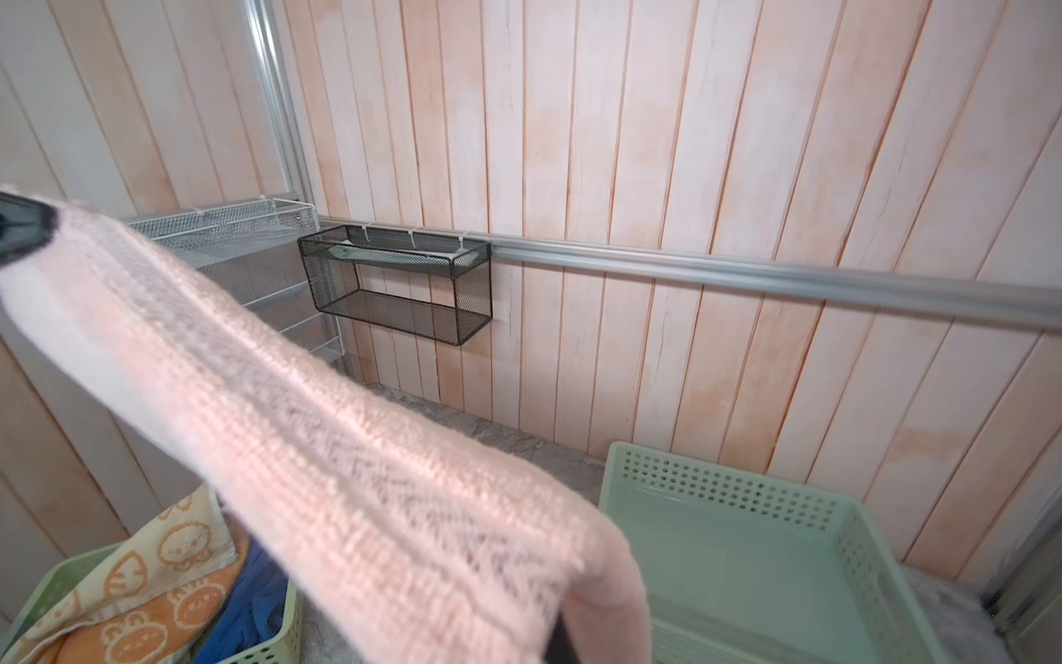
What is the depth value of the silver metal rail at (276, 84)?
70.1 centimeters
